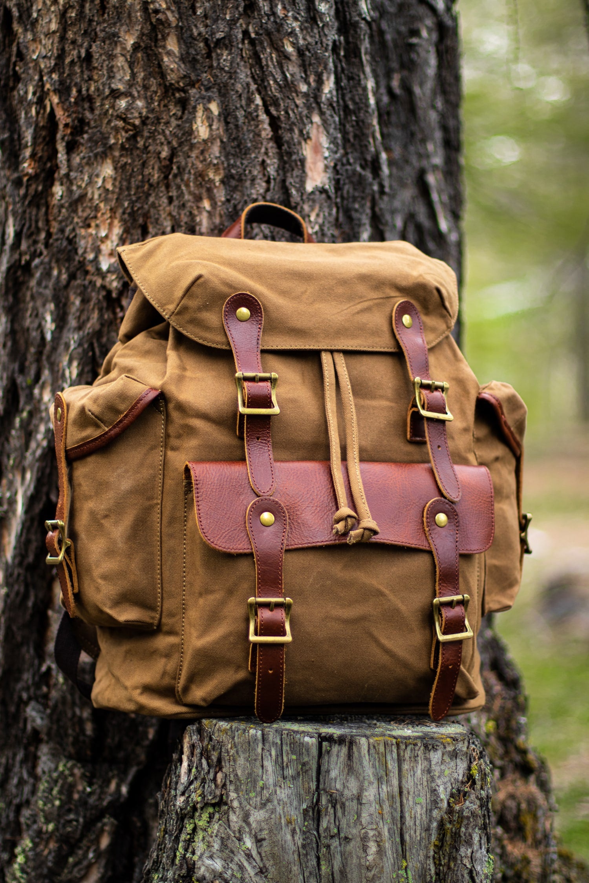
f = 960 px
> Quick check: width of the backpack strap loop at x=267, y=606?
3.6 cm
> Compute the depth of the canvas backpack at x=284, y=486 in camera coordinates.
84.7 cm
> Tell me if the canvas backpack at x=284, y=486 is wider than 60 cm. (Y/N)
N
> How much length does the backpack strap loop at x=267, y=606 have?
19.2 cm
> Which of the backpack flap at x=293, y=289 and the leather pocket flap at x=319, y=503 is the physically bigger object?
the backpack flap
